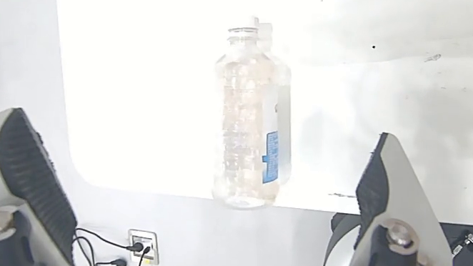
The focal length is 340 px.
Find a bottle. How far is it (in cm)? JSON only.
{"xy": [246, 170], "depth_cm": 31.8}
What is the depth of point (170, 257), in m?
1.13
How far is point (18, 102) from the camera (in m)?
1.28
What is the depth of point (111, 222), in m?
1.20
